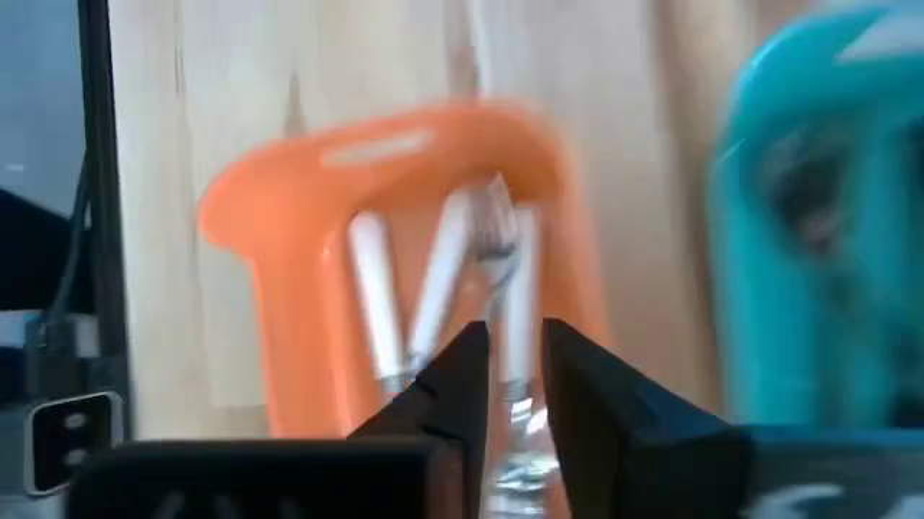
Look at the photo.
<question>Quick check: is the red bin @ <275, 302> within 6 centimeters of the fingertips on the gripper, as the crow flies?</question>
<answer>no</answer>
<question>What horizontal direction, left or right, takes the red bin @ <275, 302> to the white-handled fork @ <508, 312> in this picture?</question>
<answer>right</answer>
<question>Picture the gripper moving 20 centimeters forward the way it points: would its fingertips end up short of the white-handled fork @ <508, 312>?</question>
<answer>no</answer>
